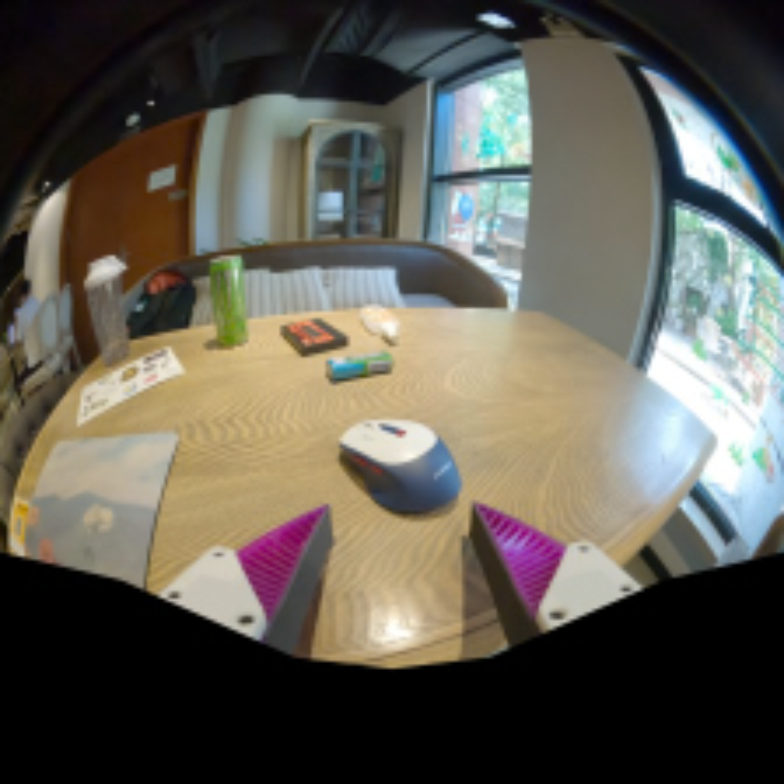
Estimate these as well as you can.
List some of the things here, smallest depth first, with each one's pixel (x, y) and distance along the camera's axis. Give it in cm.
1. white plastic object: [586, 579], 6.9 cm
2. white plastic object: [215, 586], 7.0 cm
3. white and blue computer mouse: [404, 467], 21.4 cm
4. green can: [229, 271], 40.6 cm
5. black and red box: [313, 337], 46.5 cm
6. white plastic object: [376, 320], 53.9 cm
7. black backpack: [169, 309], 104.7 cm
8. striped cushion: [267, 292], 116.8 cm
9. striped cushion: [351, 288], 127.2 cm
10. brown sofa: [425, 267], 151.5 cm
11. wooden display cabinet: [351, 169], 207.9 cm

